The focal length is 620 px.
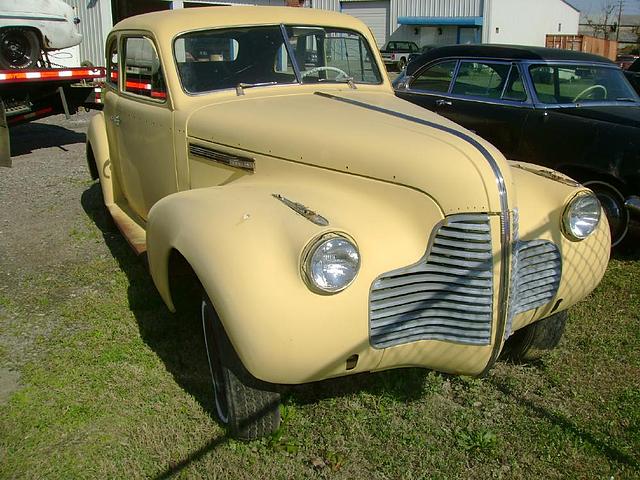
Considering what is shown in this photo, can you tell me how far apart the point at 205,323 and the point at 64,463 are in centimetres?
84

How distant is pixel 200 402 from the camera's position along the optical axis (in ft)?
10.2

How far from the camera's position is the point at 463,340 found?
8.39 feet

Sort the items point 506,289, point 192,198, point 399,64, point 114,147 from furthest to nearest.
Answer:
point 399,64 > point 114,147 > point 192,198 > point 506,289

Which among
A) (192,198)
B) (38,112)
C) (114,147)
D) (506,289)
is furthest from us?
(38,112)

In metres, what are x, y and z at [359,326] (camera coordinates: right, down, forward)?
(0.15, 0.33, 2.40)

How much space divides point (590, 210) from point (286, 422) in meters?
1.79

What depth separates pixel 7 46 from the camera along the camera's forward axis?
8805 millimetres

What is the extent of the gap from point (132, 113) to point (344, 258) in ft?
8.47

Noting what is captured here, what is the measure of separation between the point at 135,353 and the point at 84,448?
83 cm

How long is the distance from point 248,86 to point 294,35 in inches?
19.1

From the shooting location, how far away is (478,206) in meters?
2.50

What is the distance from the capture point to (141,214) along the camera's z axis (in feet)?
15.3

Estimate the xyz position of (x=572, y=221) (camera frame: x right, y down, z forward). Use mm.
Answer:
(1193, -87, 2930)

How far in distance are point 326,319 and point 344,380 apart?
3.41 ft

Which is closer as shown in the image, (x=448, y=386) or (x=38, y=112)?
(x=448, y=386)

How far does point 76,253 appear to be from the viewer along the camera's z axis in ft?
17.0

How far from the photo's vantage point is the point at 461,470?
266cm

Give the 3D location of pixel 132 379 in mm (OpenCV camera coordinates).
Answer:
(-997, 741, 3297)

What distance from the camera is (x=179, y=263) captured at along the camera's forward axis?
321 centimetres

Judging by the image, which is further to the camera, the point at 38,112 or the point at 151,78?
the point at 38,112

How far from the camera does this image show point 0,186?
24.2 ft

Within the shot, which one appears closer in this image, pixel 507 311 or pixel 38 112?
pixel 507 311
